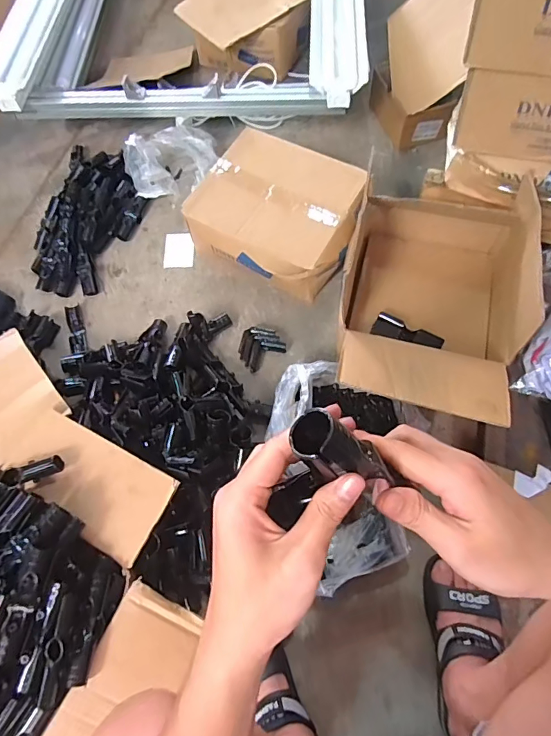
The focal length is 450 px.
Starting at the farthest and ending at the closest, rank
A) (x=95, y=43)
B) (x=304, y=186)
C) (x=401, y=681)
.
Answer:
1. (x=95, y=43)
2. (x=304, y=186)
3. (x=401, y=681)

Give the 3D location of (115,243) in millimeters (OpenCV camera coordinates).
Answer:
(-373, -290, 1043)

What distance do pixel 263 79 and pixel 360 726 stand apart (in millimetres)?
1408

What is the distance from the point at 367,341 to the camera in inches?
28.88

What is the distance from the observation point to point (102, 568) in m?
0.61

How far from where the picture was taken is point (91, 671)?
57.4cm

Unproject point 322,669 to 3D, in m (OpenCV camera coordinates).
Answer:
(0.071, 0.460, 0.682)

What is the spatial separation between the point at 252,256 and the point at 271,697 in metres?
0.73

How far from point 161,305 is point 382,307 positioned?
1.541 feet

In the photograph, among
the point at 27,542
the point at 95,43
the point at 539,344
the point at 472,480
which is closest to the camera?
the point at 472,480

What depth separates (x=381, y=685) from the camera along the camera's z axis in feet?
2.22

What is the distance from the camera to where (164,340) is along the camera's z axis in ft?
2.95

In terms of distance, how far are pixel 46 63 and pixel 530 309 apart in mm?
1194

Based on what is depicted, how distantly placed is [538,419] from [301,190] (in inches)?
25.92

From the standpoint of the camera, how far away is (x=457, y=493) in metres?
0.29

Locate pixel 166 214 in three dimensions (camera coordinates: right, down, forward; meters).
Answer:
(-0.262, -0.369, 1.075)

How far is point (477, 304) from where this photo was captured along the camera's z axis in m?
0.88

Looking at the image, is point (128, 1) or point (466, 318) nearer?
point (466, 318)

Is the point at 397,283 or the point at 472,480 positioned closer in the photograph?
the point at 472,480

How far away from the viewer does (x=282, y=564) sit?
25.3 cm

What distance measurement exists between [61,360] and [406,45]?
110.1 centimetres

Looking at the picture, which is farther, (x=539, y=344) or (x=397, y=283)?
(x=397, y=283)

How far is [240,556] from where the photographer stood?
0.855 ft
